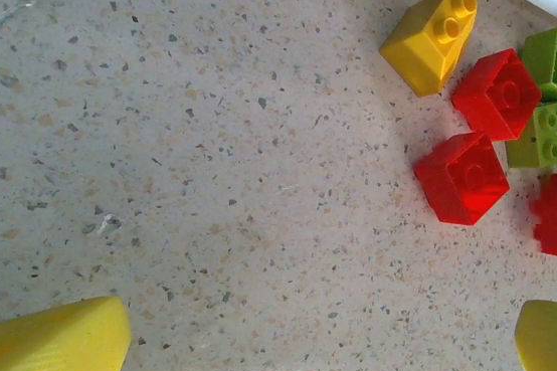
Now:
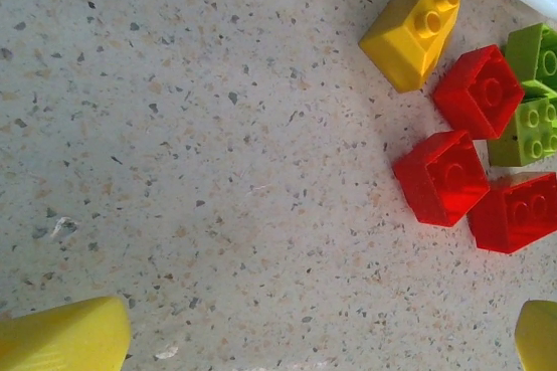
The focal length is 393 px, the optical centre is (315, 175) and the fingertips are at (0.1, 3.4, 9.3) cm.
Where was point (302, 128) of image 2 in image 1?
[326, 131]
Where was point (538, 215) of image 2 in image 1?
out of view
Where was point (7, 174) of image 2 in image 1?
[61, 174]
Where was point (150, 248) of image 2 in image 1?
[186, 244]
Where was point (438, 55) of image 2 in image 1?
[456, 60]
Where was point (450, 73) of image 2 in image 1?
[468, 77]
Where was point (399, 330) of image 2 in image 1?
[422, 328]
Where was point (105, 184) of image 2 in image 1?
[146, 184]
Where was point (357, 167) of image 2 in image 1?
[379, 168]
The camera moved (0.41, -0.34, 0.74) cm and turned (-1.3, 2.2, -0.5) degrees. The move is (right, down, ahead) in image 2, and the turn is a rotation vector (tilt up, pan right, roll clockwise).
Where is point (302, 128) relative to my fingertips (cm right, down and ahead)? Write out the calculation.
In image 1: (326, 131)
Lens distortion: small
Without the rotation = (326, 131) rotated by (1.3, -2.2, 0.5) degrees = (311, 122)
Parallax in x = 311 - 302 = 9 px, too small to triangulate
Depth by eye: about 15.7 cm
Right of the camera = (x - centre x) * depth / focal length = (302 - 315) * 15.7 / 393 = -0.5 cm
Down from the camera = (y - centre y) * depth / focal length = (128 - 175) * 15.7 / 393 = -1.9 cm
From the fingertips = (right, down, depth) - fingertips = (-0.5, -1.9, 15.7) - (0.1, 3.4, 9.3) = (-0.6, -5.3, 6.4) cm
Between the fingers? no
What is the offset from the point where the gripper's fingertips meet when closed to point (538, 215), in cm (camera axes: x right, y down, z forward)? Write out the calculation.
In image 1: out of view, so can't triangulate
Depth by eye: about 20.4 cm
Right of the camera = (x - centre x) * depth / focal length = (538 - 315) * 20.4 / 393 = 11.6 cm
Down from the camera = (y - centre y) * depth / focal length = (215 - 175) * 20.4 / 393 = 2.1 cm
From the fingertips = (right, down, depth) - fingertips = (11.6, 2.1, 20.4) - (0.1, 3.4, 9.3) = (11.5, -1.3, 11.1) cm
Between the fingers? no
